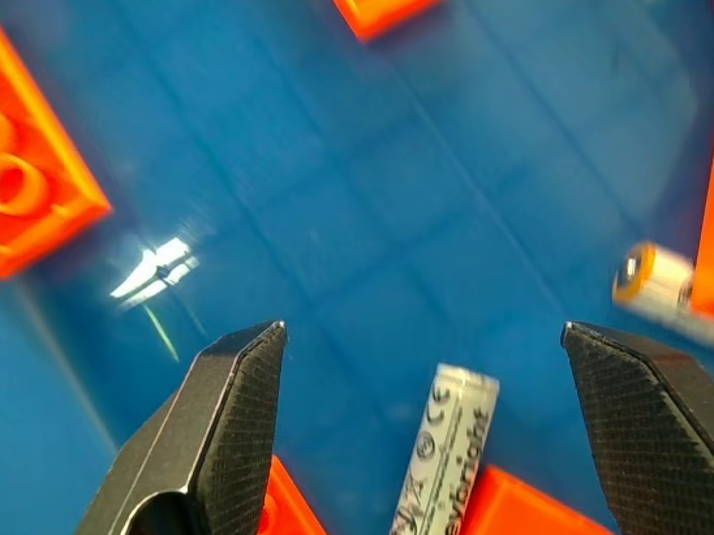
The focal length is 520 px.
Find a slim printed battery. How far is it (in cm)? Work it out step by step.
Location: (441, 499)
Edges: (406, 476), (469, 494)
Span in the image = sqrt((469 - 406)^2 + (494 - 476)^2) = 66 px
Physical span ≈ 1.4 cm
Depth = focal length * physical span / span in the image = 520 * 1.4 / 66 = 11.0 cm
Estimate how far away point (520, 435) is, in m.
0.13
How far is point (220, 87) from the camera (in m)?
0.14
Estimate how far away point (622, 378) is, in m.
0.08
